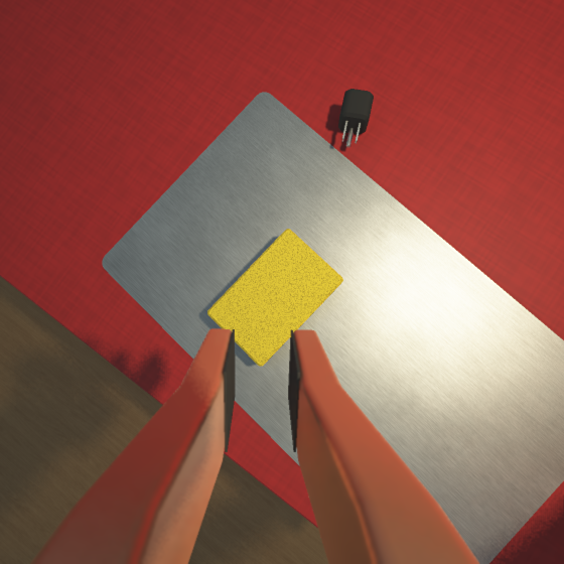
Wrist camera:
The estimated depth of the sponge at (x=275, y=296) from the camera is 32.7 cm.
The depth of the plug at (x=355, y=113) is 33.9 cm.
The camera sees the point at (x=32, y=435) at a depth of 130.3 cm.
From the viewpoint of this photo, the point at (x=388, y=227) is 35.9 cm away.
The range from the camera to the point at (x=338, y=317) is 35.4 cm.
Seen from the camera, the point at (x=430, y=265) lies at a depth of 35.2 cm.
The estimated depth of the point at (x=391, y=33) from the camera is 38.1 cm.
